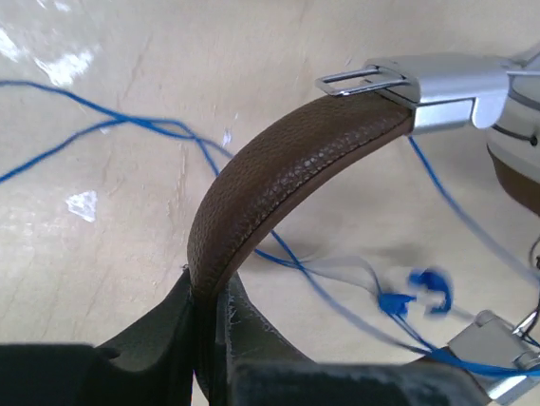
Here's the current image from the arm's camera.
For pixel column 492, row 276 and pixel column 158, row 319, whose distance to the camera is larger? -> Pixel column 492, row 276.
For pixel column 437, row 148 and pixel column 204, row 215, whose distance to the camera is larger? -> Pixel column 437, row 148.
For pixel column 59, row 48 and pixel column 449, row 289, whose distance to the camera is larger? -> Pixel column 449, row 289.
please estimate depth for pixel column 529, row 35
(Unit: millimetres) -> About 253 mm.
